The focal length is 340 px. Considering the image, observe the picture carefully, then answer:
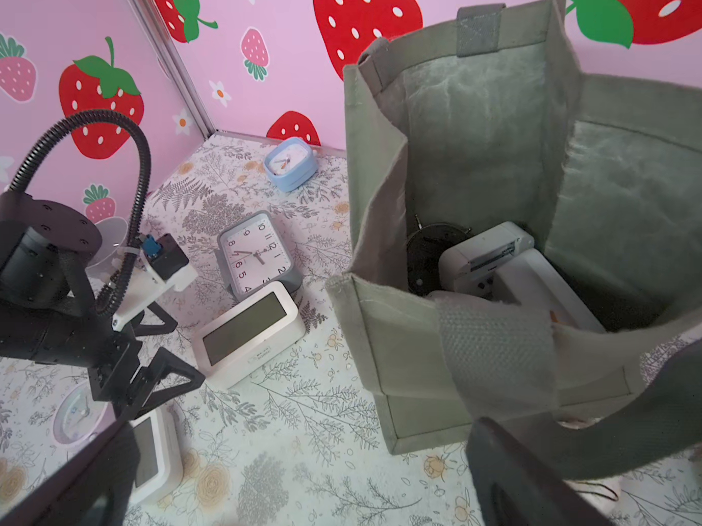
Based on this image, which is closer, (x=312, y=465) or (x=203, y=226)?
(x=312, y=465)

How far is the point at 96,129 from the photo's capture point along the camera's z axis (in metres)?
0.632

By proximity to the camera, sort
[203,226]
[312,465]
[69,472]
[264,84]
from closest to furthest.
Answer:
[69,472]
[312,465]
[203,226]
[264,84]

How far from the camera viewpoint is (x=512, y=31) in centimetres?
30.2

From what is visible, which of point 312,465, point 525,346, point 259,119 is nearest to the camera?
point 525,346

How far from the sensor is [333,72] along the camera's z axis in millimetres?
591

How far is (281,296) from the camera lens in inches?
17.69

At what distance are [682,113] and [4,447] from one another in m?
0.765

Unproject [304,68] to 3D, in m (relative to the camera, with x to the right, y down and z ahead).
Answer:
(-0.088, -0.335, 0.610)

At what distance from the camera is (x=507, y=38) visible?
0.307m

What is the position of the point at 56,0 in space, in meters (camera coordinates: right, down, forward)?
(-0.521, -0.433, 0.519)

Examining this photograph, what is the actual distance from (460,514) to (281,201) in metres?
0.489

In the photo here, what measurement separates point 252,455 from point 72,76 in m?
0.703

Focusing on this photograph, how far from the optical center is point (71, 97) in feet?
1.901

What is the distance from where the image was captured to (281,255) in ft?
1.684

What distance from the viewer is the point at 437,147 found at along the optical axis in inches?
15.46

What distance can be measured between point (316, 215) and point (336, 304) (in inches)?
16.97

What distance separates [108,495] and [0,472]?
57.0 centimetres

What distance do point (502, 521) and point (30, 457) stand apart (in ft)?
1.975

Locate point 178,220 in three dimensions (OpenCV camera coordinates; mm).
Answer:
(-352, -81, 651)

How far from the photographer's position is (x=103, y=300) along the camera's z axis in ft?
0.878

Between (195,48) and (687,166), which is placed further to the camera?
(195,48)

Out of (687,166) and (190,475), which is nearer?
(687,166)
